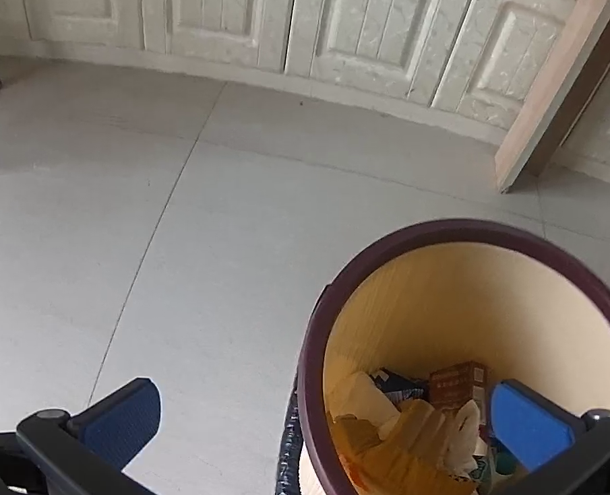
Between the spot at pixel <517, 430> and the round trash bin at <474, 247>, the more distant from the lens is the round trash bin at <474, 247>.
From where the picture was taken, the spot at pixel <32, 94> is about 1076 mm away.
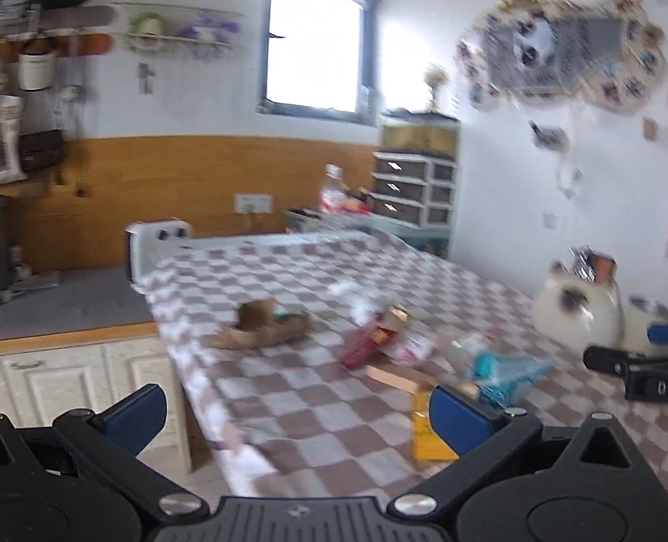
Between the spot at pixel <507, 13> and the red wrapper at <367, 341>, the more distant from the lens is the spot at pixel <507, 13>.
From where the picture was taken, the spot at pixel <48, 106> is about 1164 mm away.
